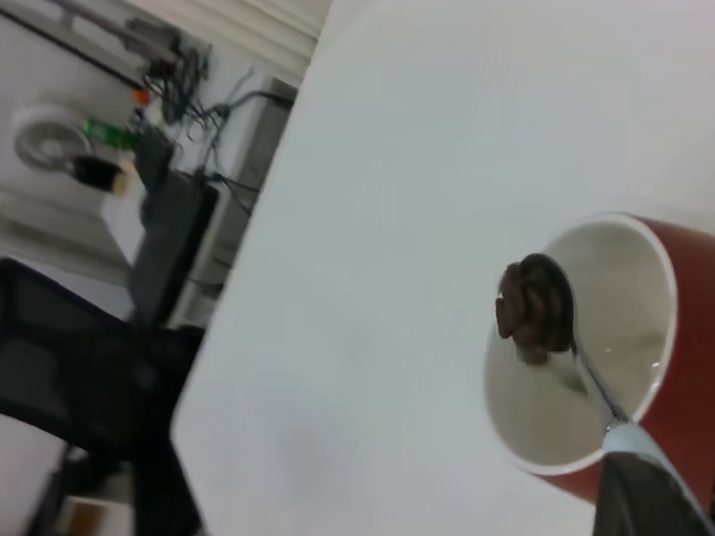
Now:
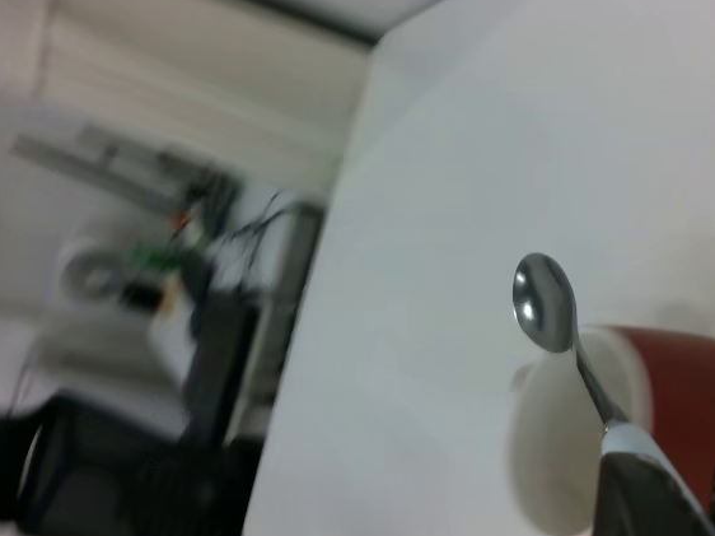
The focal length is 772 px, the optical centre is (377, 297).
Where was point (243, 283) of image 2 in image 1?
[204, 167]
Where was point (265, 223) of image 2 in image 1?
[231, 107]
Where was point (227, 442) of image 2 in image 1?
[170, 327]
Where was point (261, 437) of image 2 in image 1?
[203, 326]
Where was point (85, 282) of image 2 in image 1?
[38, 152]
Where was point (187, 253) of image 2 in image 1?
[147, 132]
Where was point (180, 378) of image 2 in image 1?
[128, 261]
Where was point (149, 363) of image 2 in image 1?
[99, 244]
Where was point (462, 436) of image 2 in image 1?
[418, 341]
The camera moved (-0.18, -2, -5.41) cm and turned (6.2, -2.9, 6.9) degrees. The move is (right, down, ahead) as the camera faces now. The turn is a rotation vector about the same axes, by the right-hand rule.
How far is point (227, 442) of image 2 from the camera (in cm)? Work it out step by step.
In image 1: (170, 327)
Lens distortion: small
With the camera's turn undone = (170, 327) rotated by (-6.2, 2.9, -6.9) degrees = (219, 433)
Disparity in y = 433 − 442 = -9 px, too small to triangulate
Depth by eye ≈ 133.7 cm
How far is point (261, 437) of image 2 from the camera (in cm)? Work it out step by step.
In image 1: (203, 326)
Lens distortion: small
With the camera's turn undone = (203, 326) rotated by (-6.2, 2.9, -6.9) degrees = (252, 428)
Disparity in x = 252 − 261 = -9 px, too small to triangulate
Depth by eye ≈ 136.1 cm
